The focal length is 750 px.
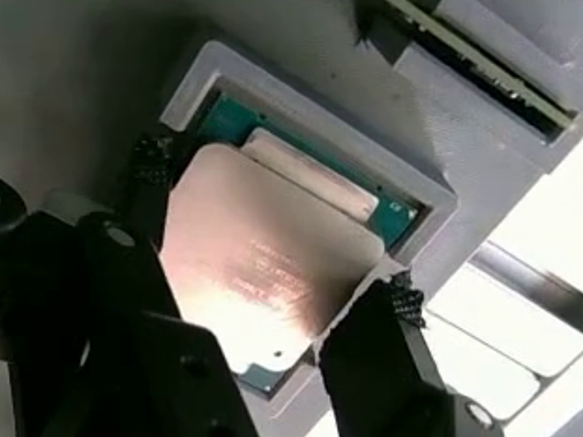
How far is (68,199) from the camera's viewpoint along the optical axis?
121mm

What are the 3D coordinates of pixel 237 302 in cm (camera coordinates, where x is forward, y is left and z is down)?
(14.8, 1.1, 1.7)

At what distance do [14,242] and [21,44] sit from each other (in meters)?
0.05

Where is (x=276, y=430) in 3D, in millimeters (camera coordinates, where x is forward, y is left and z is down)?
(184, 4, 53)

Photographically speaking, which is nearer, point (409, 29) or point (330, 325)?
point (409, 29)

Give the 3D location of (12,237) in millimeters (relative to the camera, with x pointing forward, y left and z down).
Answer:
(102, 39, 2)

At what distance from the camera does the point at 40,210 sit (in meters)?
0.11

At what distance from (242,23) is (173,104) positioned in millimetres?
21

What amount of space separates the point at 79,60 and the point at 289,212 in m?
0.05

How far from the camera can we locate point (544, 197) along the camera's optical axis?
171mm

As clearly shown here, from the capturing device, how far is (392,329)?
5.44 inches

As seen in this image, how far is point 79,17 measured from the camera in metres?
0.14

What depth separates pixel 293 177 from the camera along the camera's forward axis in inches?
5.56

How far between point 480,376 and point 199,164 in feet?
0.33

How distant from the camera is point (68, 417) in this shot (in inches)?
3.53

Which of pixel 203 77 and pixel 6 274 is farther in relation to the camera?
pixel 203 77

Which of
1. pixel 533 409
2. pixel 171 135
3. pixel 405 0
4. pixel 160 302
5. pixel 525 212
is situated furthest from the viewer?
pixel 533 409

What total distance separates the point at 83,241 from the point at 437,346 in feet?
0.36

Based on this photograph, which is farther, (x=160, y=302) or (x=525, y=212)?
(x=525, y=212)

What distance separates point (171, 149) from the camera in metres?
0.14

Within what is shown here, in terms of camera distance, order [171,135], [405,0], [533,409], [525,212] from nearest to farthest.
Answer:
[405,0], [171,135], [525,212], [533,409]

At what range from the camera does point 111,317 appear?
8.9 centimetres

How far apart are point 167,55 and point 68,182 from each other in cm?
3.3
